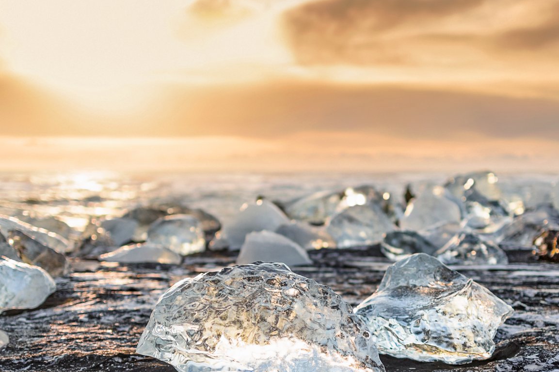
Q1. Distance of the glacier ice fragment at (263, 334) from the lens?
A1. 1.29 m

